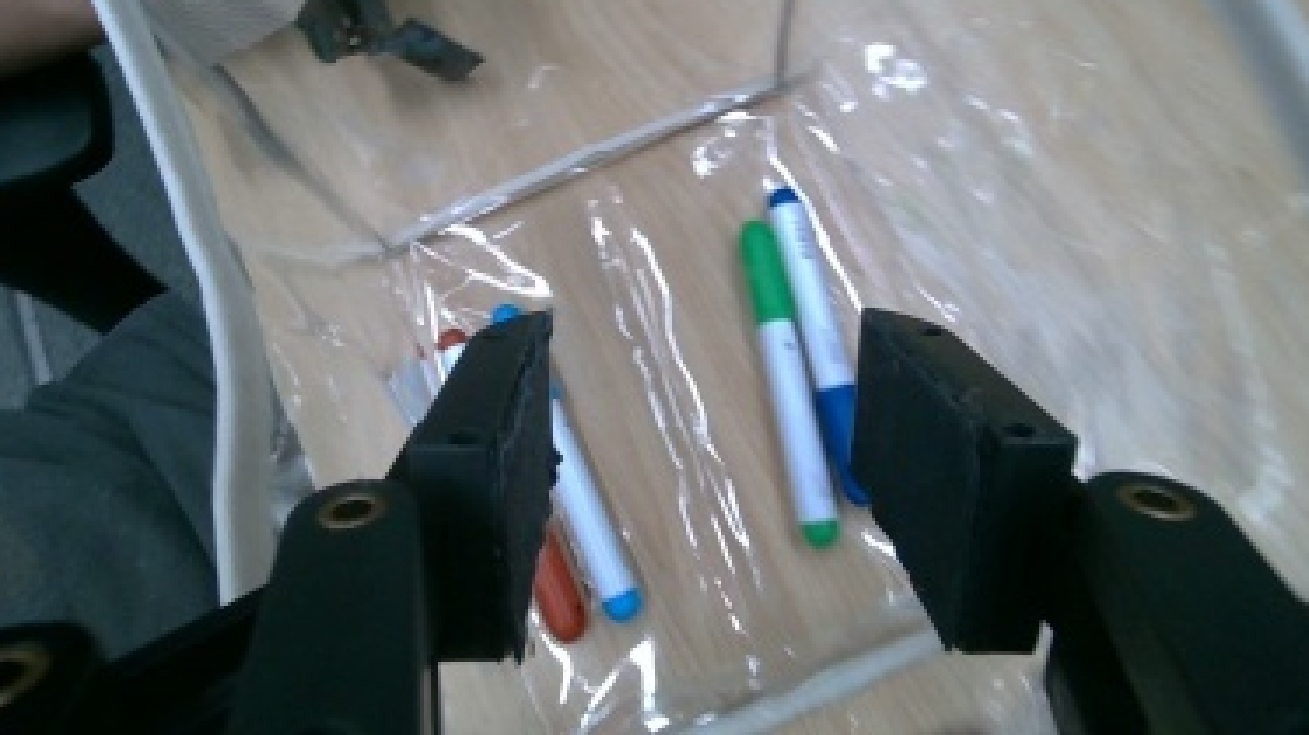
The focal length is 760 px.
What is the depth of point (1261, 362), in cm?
30.2
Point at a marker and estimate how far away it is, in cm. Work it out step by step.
Position in the image: (813, 498)
Edge pixels: (751, 221), (823, 545)
Size in pixels = √((823 − 751)² + (545 − 221)²) = 332 px
True size ≈ 13.3 cm
Depth = focal length × true size / size in pixels = 760 × 13.3 / 332 = 30.4 cm
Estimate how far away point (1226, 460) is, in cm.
29.3
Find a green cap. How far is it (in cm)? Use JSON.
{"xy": [757, 236], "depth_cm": 31.9}
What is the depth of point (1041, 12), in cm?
35.5
